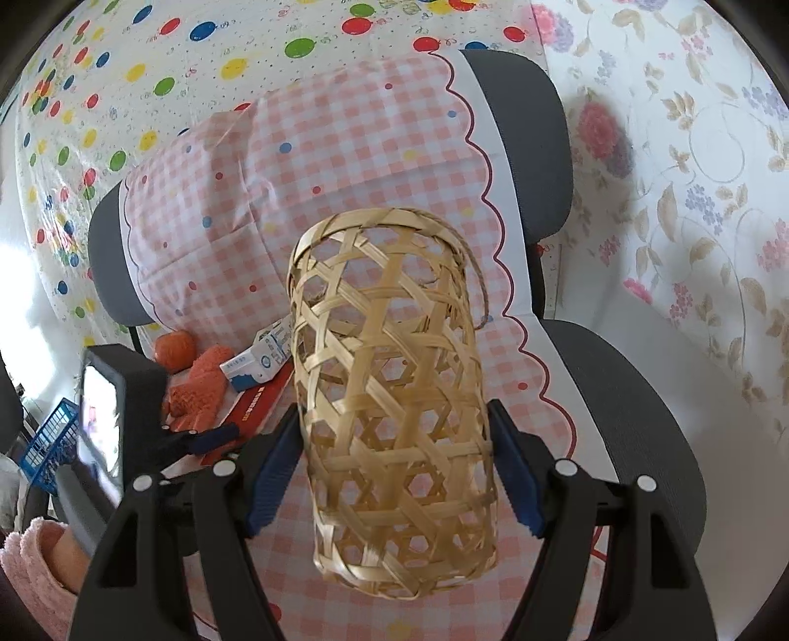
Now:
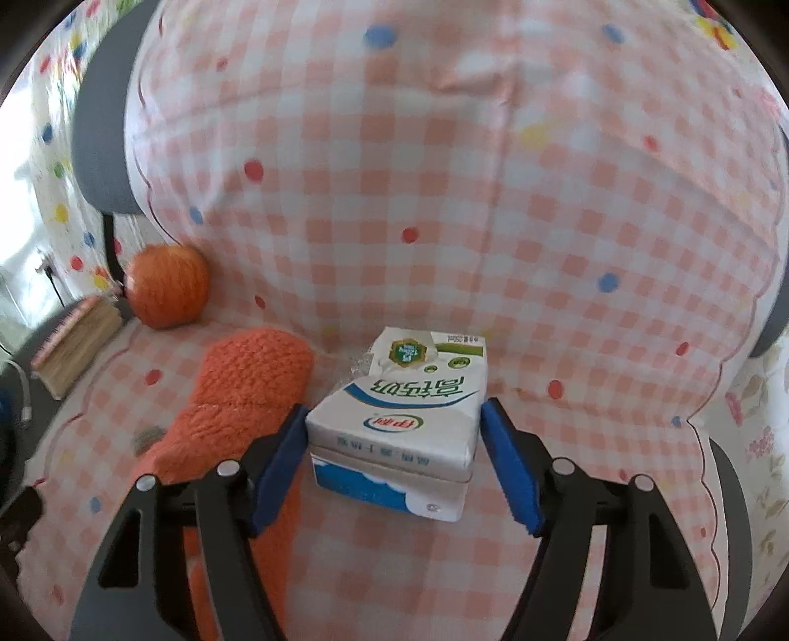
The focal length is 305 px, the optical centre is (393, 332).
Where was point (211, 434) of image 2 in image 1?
[192, 380]
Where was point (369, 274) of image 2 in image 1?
[247, 310]
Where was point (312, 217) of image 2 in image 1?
[218, 296]
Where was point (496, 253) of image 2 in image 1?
[285, 279]
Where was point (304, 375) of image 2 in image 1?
[229, 358]
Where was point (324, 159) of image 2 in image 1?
[211, 273]
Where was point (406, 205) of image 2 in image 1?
[244, 277]
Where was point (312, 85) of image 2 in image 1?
[196, 247]
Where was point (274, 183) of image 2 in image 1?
[200, 288]
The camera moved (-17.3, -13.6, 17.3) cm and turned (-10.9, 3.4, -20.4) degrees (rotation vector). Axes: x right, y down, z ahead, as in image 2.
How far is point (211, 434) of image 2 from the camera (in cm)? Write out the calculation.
Same point in image 1: (192, 380)
Lens distortion: too large to triangulate
Estimated depth ~ 11.6 cm
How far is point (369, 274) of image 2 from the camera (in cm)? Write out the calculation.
Same point in image 1: (247, 310)
Lens distortion: too large to triangulate
Estimated depth ~ 18.1 cm
